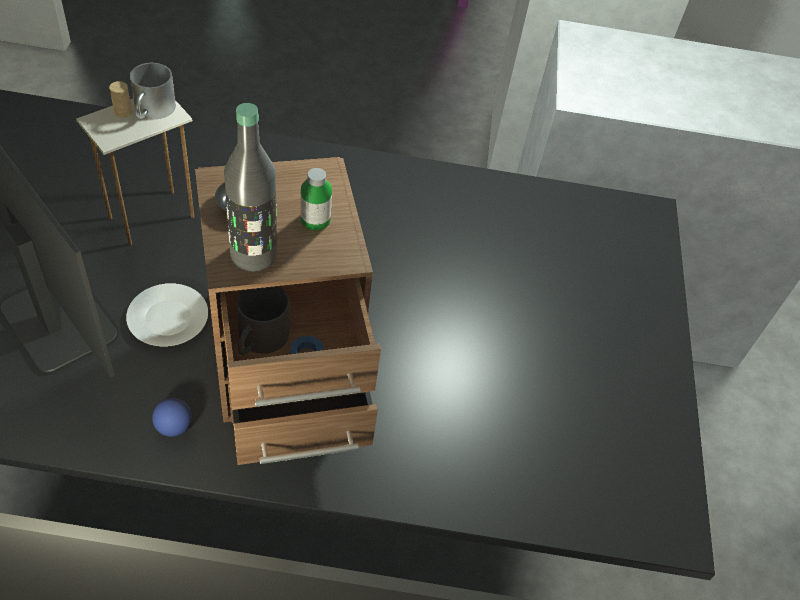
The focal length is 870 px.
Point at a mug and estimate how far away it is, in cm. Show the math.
Location: (152, 97)
Edges: (149, 63), (156, 118)
Size in pixels = √((156 - 149)² + (118 - 63)²) = 55 px
Actual size ≈ 11.5 cm
Distance from the camera = focal length × actual size / size in pixels = 870 × 11.5 / 55 = 181.9 cm
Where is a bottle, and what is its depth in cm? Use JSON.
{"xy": [315, 200], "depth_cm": 143.3}
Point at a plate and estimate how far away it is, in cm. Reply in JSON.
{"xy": [167, 314], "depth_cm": 185.0}
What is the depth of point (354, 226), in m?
1.503
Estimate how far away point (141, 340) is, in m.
1.787
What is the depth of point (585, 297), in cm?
200.2
